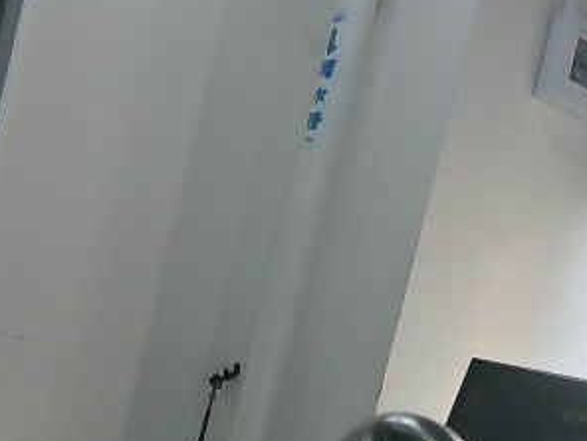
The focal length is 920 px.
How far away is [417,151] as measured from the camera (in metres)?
2.55

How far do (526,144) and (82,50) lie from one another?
1.29m

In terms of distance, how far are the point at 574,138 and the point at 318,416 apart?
1.15 m

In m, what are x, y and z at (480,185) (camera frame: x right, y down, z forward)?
(0.528, -0.098, 2.601)

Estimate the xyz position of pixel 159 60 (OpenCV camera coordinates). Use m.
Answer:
(-0.390, -0.464, 2.795)

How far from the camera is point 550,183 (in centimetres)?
277.7

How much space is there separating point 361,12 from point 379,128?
344 millimetres

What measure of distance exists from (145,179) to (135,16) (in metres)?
0.46

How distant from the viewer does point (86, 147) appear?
2.69 metres

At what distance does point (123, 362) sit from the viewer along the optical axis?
2.81 metres

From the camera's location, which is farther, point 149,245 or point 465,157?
point 149,245

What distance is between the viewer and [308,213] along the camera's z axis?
8.895 feet

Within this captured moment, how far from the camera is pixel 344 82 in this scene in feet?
8.94

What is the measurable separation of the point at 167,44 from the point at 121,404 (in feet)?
3.56

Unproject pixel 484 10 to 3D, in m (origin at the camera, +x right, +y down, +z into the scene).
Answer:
(0.519, -0.564, 2.545)

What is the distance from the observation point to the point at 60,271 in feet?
8.77

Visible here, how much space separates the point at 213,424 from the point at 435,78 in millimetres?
1302

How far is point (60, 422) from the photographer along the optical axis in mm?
2707

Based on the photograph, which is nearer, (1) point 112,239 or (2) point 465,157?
(2) point 465,157

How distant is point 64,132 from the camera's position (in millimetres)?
2652

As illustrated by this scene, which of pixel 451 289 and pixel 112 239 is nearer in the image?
pixel 451 289
